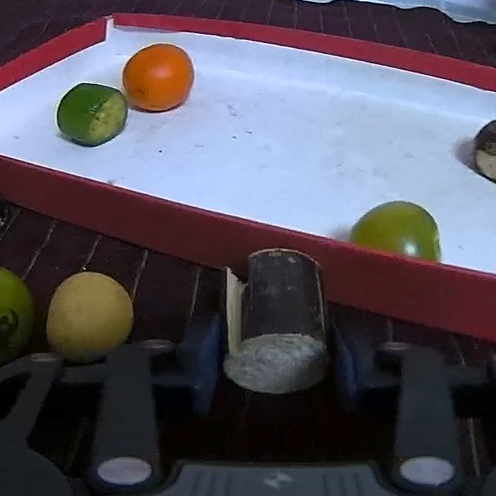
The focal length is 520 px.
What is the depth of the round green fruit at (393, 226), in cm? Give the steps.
Actual span ~ 2.9 cm
Opposite edges: (359, 219), (438, 235)
Apparent span = sqrt((438 - 359)**2 + (235 - 219)**2) = 81 px
Depth = focal length * actual span / apparent span = 520 * 2.9 / 81 = 18.6 cm
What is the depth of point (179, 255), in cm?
19.8
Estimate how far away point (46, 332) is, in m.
0.17
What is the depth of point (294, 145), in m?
0.27
